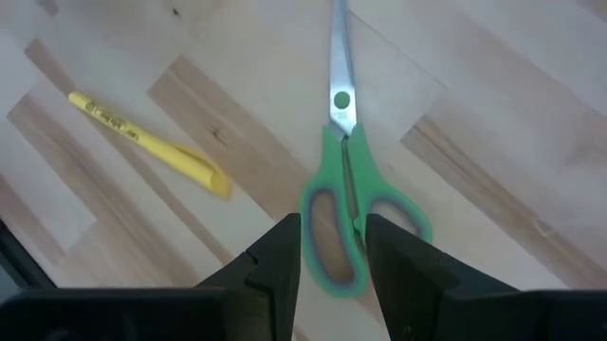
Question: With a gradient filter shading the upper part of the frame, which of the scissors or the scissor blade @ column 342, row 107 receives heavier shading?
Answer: The scissor blade

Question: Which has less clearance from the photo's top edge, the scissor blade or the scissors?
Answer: The scissor blade

